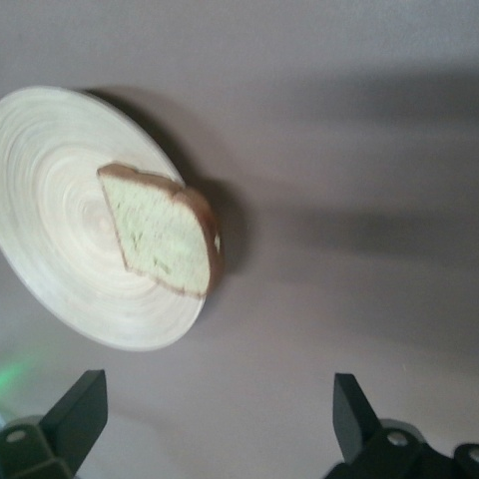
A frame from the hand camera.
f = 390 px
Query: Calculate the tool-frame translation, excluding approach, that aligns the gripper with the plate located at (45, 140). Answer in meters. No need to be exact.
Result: Shift 0.20 meters left and 0.14 meters up.
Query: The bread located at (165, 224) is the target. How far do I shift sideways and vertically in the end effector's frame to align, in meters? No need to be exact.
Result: Shift 0.06 meters left and 0.05 meters up.
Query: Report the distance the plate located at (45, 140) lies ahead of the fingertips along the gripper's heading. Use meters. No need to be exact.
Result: About 0.25 meters along the axis.
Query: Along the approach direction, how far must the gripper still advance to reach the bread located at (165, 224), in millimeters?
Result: 183 millimeters from the fingertips.
